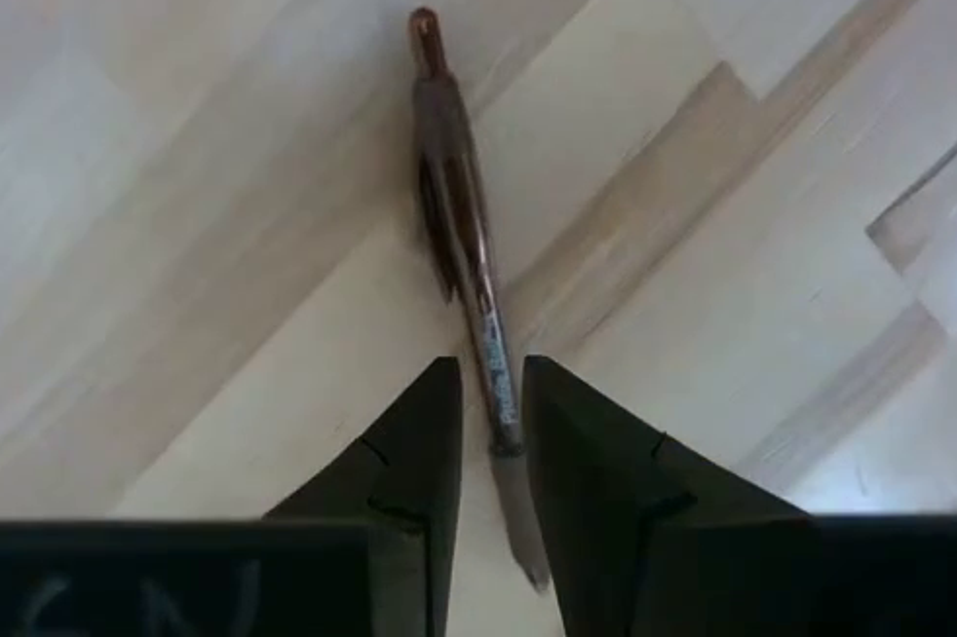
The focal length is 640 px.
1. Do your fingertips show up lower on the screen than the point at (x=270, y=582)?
no
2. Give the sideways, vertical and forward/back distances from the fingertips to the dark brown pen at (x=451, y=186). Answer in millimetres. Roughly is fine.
left: 9 mm, up: 29 mm, forward: 33 mm
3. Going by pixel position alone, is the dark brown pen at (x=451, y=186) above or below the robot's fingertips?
above
